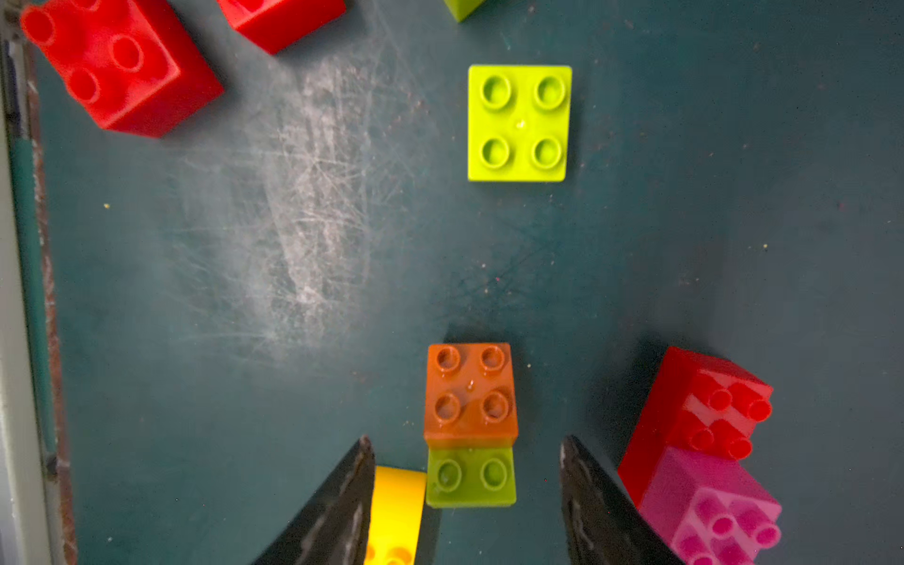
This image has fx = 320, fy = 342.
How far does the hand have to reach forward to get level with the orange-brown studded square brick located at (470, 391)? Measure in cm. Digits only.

2.2

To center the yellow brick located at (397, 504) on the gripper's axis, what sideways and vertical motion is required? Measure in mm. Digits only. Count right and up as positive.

-28, -63

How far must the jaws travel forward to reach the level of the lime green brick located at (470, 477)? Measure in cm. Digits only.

0.5

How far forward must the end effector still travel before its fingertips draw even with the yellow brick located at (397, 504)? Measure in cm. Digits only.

2.3

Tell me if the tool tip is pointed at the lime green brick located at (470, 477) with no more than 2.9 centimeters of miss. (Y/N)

Y

